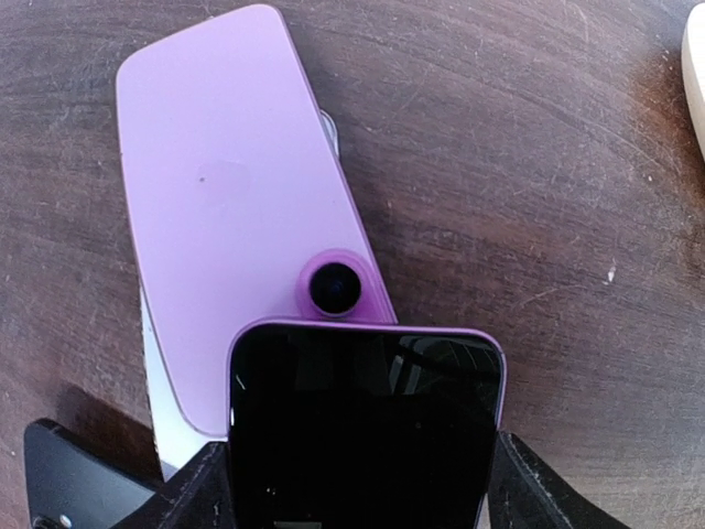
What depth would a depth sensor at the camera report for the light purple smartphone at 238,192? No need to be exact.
The distance between the lens and the light purple smartphone at 238,192 is 107 millimeters.

